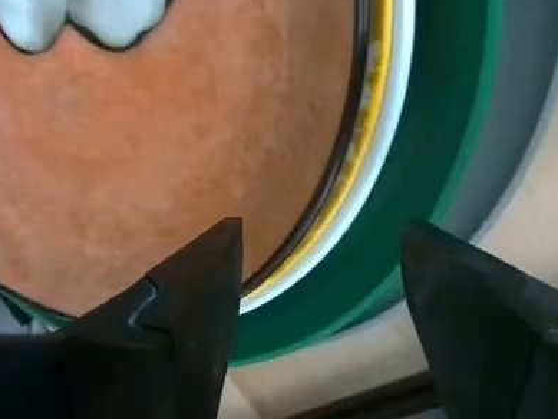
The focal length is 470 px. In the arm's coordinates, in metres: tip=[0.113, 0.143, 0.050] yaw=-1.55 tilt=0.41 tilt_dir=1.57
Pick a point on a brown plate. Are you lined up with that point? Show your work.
Brown plate: pixel (71, 154)
Going straight down, the gripper lands at: (347, 227)
Offset right in the picture ≈ -0.104 m
Offset up in the picture ≈ 0.001 m
Picture right, in the arm's axes = (cos(yaw), sin(yaw)) = (cos(-1.55), sin(-1.55)) = (0.021, -1.000)
Picture up, in the arm's axes = (-sin(yaw), cos(yaw)) = (1.000, 0.021)
Move = offset right × picture right + offset up × picture up = -0.104 × (0.021, -1.000) + 0.001 × (1.000, 0.021) = (-0.001, 0.104) m
Goal = tip + move = (0.113, 0.143) + (-0.001, 0.104) = (0.112, 0.247) m
Length of the move = √((-0.001)² + 0.104²) = 0.104 m
Lined up (within 0.02 m)? 0.104 ≥ 0.02, so no
